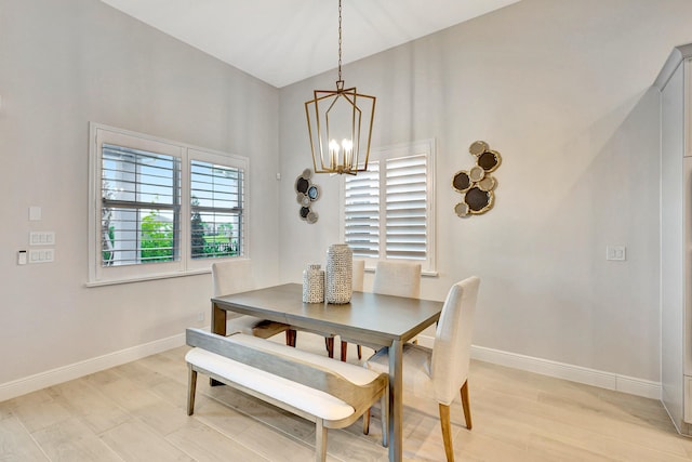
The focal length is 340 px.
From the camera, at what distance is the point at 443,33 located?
347cm

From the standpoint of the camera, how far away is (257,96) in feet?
14.9

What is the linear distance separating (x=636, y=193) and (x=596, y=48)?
1.23m

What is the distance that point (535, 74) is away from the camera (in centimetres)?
299

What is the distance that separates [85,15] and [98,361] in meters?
3.07

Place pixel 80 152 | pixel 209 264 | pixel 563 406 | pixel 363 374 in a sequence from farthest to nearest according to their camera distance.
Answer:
pixel 209 264
pixel 80 152
pixel 563 406
pixel 363 374

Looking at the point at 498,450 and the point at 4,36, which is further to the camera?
the point at 4,36

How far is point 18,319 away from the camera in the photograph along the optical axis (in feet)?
8.54

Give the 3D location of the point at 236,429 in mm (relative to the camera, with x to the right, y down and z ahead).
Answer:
(-708, 1276, 2160)

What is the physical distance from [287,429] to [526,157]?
9.60 feet

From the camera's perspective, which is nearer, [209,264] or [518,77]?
[518,77]

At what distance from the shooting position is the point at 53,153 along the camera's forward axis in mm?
2768

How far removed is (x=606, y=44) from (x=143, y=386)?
4.66 metres

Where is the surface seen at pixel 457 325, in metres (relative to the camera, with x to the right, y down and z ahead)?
(0.60, 0.50, 1.79)

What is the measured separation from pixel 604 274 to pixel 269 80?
439 centimetres

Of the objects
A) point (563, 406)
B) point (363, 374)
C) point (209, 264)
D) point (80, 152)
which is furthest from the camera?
point (209, 264)

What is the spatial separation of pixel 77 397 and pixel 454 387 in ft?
9.10

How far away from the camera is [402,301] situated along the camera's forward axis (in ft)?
8.47

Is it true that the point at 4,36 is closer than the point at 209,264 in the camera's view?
Yes

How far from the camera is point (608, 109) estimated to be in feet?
8.84

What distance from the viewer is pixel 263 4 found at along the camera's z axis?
122 inches

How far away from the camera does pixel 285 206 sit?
4781 mm

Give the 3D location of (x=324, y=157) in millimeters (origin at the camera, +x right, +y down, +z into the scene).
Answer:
(-283, -986, 4492)
